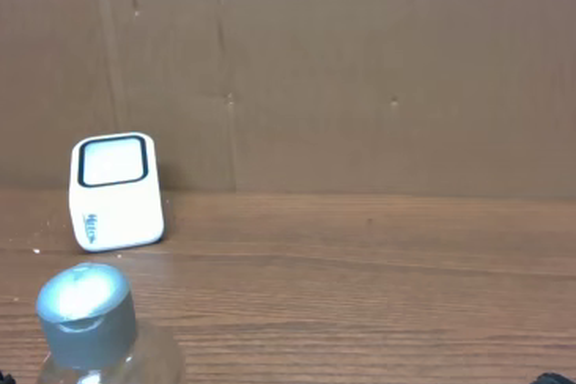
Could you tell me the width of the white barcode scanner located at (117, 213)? I'd put it at 3.5 in.
